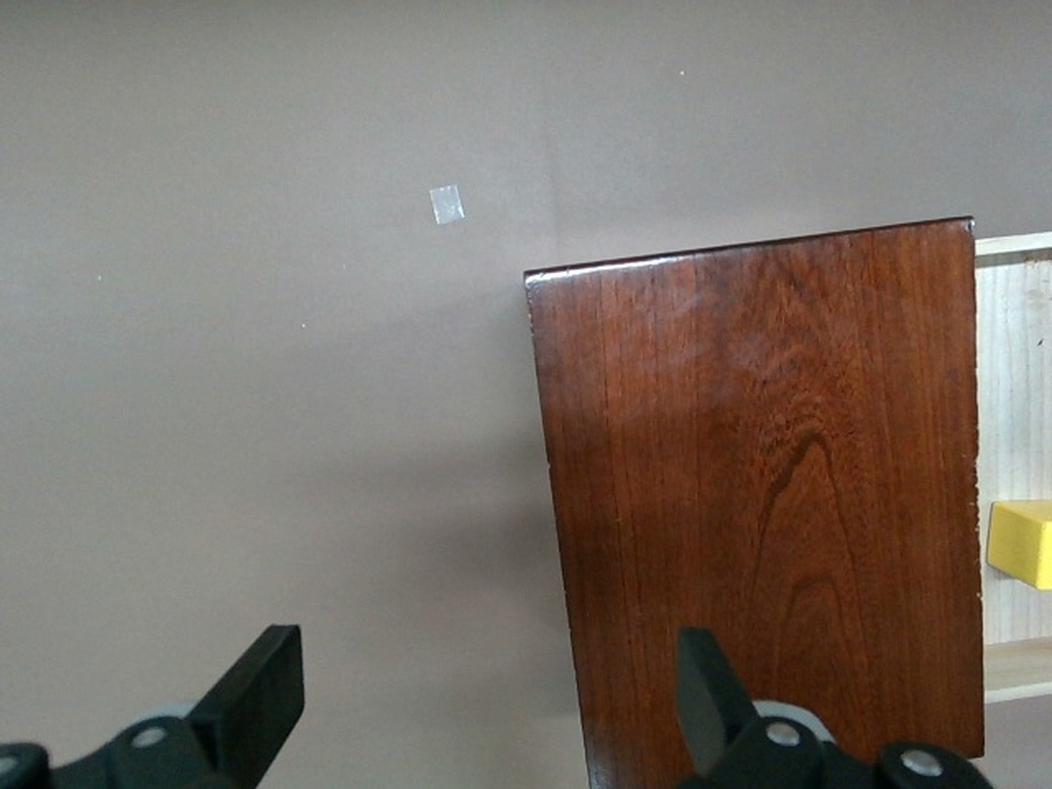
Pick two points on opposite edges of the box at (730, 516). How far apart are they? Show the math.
Physical size ~ 25.4 cm
Endpoints: (558, 537), (977, 486)
Size in the image = sqrt((977 - 558)**2 + (537 - 486)**2) = 422 px
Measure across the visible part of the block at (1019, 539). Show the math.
Physical size ~ 5.7 cm
Endpoints: (1019, 500), (1019, 579)
Size in the image = 579 - 500 = 79 px
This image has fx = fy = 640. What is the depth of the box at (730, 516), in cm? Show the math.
Depth = focal length * physical size / size in the image = 640 * 25.4 / 422 = 38.5 cm
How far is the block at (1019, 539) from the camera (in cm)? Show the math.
Depth = focal length * physical size / size in the image = 640 * 5.7 / 79 = 46.2 cm
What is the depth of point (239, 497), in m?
0.59
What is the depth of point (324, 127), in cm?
54.3
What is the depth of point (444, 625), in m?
0.61
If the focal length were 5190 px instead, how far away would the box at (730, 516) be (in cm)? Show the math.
Depth = focal length * physical size / size in the image = 5190 * 25.4 / 422 = 312.4 cm
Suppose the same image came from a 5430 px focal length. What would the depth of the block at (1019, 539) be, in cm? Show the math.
Depth = focal length * physical size / size in the image = 5430 * 5.7 / 79 = 391.8 cm
